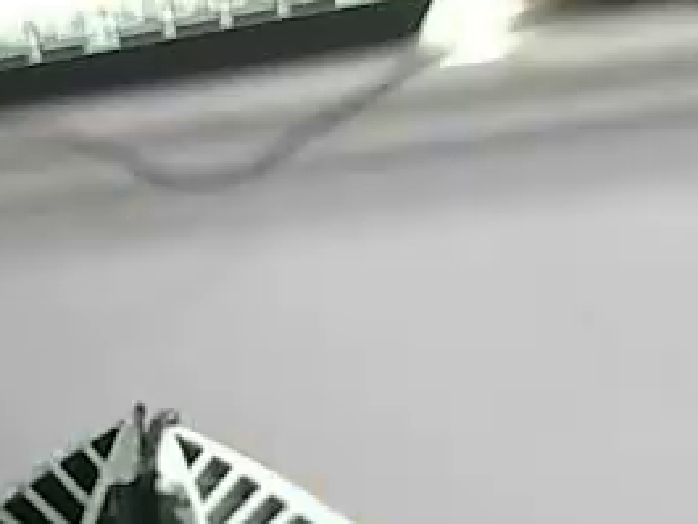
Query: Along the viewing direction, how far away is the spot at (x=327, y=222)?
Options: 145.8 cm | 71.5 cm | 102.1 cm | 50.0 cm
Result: 50.0 cm
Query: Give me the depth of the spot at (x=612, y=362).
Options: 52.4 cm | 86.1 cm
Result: 52.4 cm
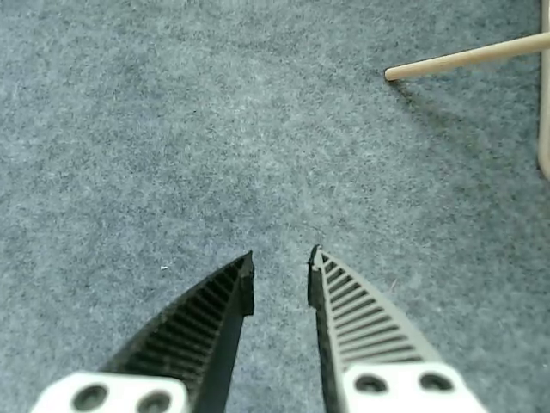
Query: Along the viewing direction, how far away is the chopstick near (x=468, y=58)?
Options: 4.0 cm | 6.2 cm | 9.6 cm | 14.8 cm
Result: 14.8 cm
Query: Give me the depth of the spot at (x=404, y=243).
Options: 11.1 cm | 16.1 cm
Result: 16.1 cm
